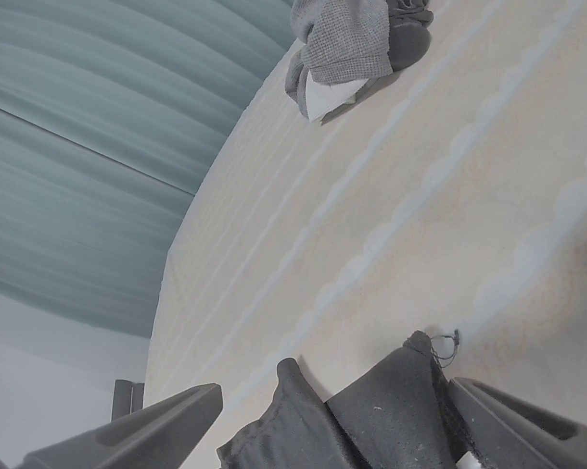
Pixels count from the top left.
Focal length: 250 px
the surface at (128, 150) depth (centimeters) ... 128.0
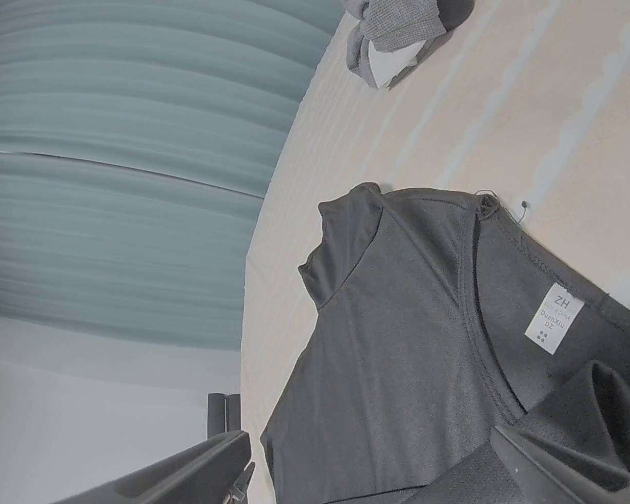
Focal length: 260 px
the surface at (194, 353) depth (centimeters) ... 242.3
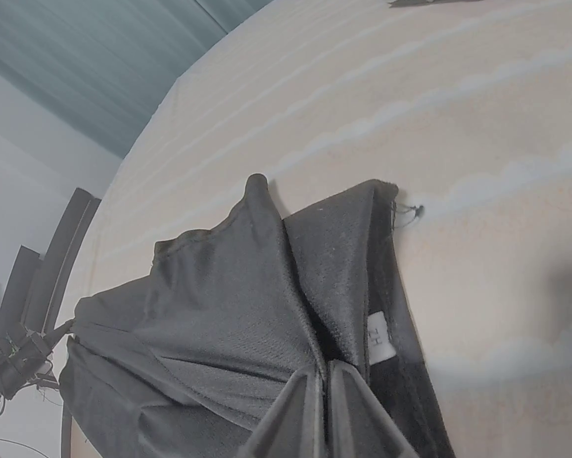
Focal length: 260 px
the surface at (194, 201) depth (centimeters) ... 28.1
